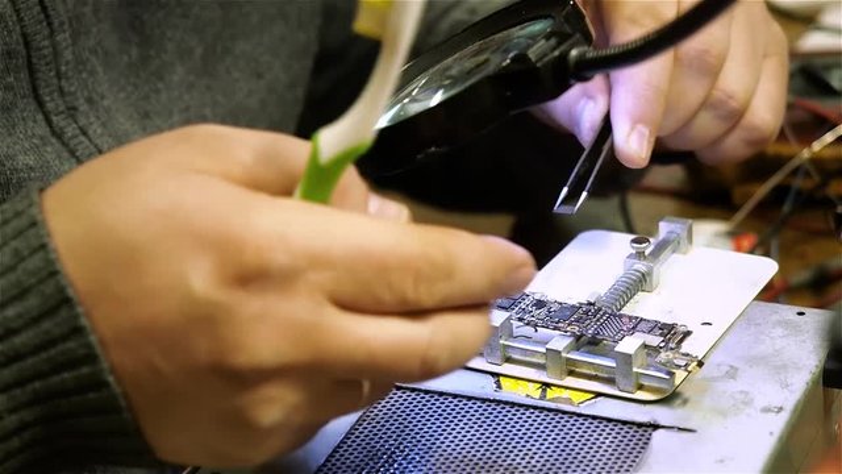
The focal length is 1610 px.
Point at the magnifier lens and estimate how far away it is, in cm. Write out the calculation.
Position in the image: (462, 70)
Opposite edges: (376, 125), (550, 19)
Size in the image = sqrt((550 - 376)**2 + (125 - 19)**2) = 204 px
Actual size ~ 7.4 cm
Distance from the camera = focal length * actual size / size in the image = 1610 * 7.4 / 204 = 58.4 cm
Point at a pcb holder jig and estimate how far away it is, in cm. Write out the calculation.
Position in the image: (604, 354)
Opposite edges: (499, 365), (691, 244)
Size in the image = sqrt((691 - 499)**2 + (365 - 244)**2) = 227 px
Actual size ~ 8.3 cm
Distance from the camera = focal length * actual size / size in the image = 1610 * 8.3 / 227 = 58.9 cm
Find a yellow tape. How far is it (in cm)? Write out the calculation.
Position in the image: (542, 390)
Opposite edges: (499, 383), (594, 396)
Size in the image = sqrt((594 - 499)**2 + (396 - 383)**2) = 96 px
Actual size ~ 3.4 cm
Distance from the camera = focal length * actual size / size in the image = 1610 * 3.4 / 96 = 57.0 cm
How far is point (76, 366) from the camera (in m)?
0.499
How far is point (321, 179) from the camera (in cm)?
49.1
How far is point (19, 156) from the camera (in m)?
0.692
